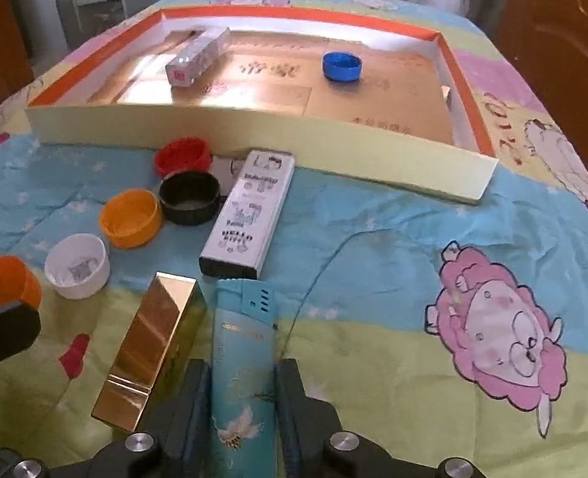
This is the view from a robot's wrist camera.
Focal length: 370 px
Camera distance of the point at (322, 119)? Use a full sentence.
The point at (322, 119) has a depth from the camera of 17.8cm.
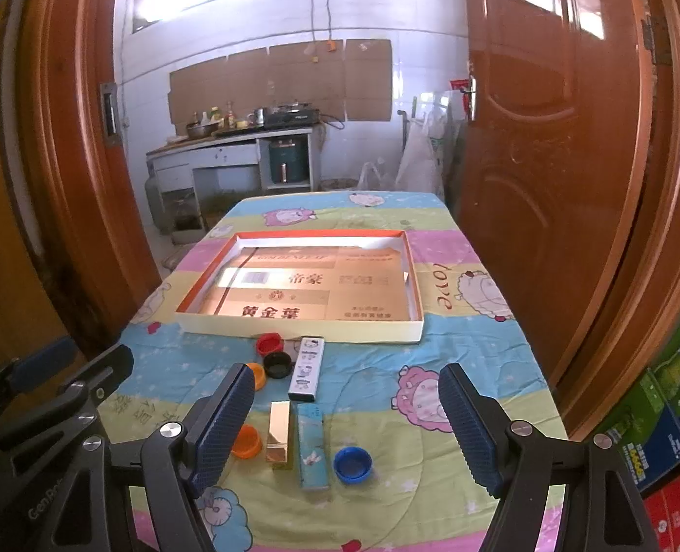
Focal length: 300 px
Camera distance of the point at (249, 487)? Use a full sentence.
The point at (249, 487) has a depth from the camera of 19.2cm.
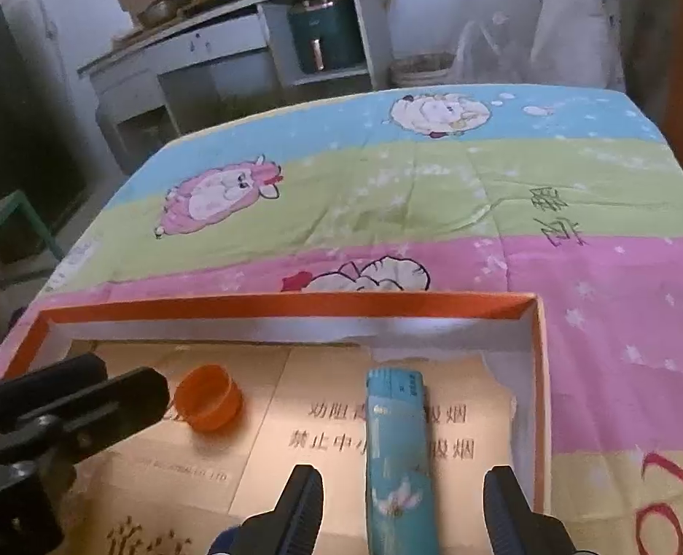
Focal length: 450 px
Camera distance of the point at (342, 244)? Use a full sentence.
The point at (342, 244) has a depth from the camera of 26.1cm.
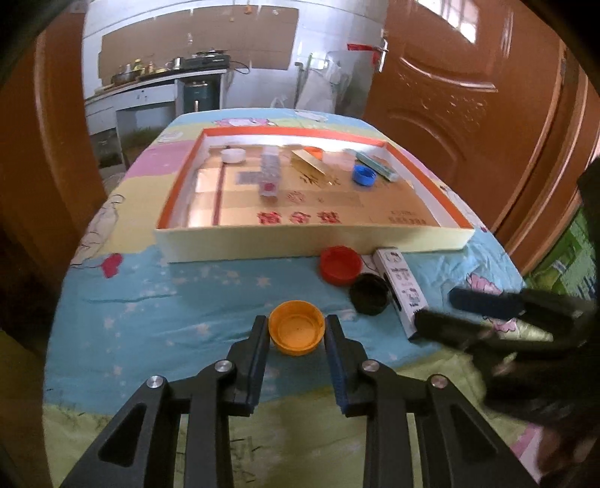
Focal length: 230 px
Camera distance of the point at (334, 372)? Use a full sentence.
The point at (334, 372) has a depth from the camera of 8.6cm.
